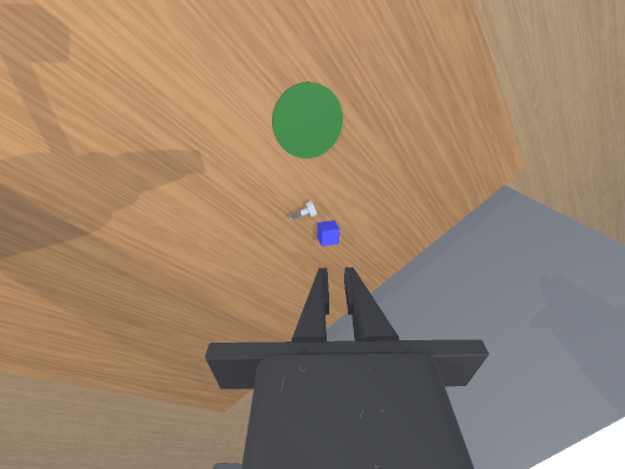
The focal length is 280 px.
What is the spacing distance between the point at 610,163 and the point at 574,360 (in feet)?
5.612

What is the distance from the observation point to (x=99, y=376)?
21.23 inches

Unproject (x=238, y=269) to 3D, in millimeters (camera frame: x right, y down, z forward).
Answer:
(-129, 60, 483)

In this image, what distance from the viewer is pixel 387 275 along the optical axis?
59.7cm

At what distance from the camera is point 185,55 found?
11.97 inches

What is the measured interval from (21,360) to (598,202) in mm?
2565

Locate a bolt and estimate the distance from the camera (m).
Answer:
(305, 210), 0.435 m

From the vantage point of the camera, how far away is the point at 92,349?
497 mm

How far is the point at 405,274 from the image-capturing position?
0.750 meters

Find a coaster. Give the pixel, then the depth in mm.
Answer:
[307, 120], 372 mm

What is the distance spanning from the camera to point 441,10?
13.55 inches

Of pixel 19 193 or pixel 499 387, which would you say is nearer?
pixel 19 193

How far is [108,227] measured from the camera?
0.385 m

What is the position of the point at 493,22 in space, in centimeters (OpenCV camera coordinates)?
(62.2, -72.7, 94.7)

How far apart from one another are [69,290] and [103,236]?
114mm

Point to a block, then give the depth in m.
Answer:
(328, 233), 0.452 m

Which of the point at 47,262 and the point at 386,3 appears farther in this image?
the point at 47,262

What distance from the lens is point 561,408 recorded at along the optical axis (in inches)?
17.10

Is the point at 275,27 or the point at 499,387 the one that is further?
the point at 499,387

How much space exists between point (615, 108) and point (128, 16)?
195.1 cm
